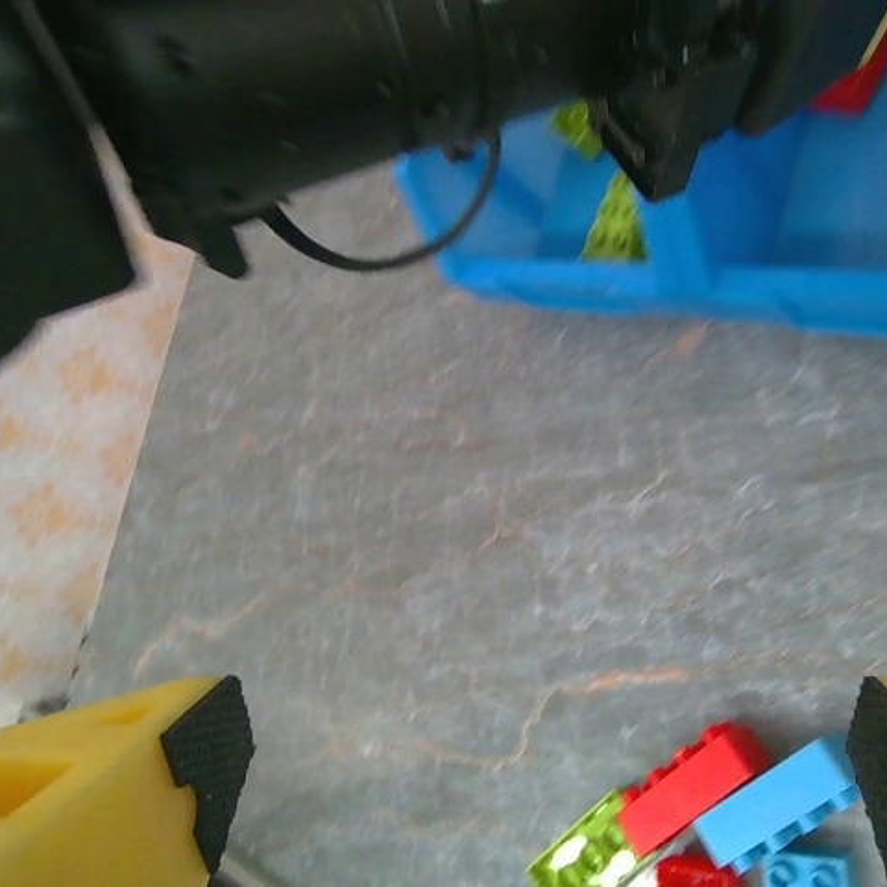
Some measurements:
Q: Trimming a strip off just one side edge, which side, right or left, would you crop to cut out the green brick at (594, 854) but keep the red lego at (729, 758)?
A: left
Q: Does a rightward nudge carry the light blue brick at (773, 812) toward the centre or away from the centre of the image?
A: away from the centre
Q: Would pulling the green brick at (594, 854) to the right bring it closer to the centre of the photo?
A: no
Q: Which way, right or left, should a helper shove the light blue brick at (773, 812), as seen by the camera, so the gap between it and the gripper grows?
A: right
